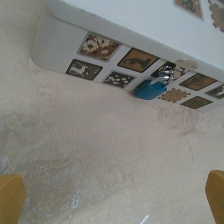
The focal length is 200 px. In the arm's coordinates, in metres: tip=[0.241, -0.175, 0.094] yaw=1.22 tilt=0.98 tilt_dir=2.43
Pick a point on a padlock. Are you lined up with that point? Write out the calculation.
Padlock: at (150, 87)
Going straight down, the gripper lands at: (66, 188)
Error right in the image: about 0.066 m
Error up in the image: about 0.094 m
Image right, in the arm's axes = (cos(yaw), sin(yaw)) = (cos(1.22), sin(1.22)) = (0.344, 0.939)
Image up, in the arm's axes = (-sin(yaw), cos(yaw)) = (-0.939, 0.344)
Move = error right * image right + error up * image up = 0.066 * (0.344, 0.939) + 0.094 * (-0.939, 0.344) = (-0.066, 0.094) m
Goal = tip + move = (0.241, -0.175) + (-0.066, 0.094) = (0.175, -0.081) m
Distance to move = sqrt((-0.066)^2 + 0.094^2) = 0.115 m
Lined up (within 0.02 m)? 0.115 >= 0.02, so no
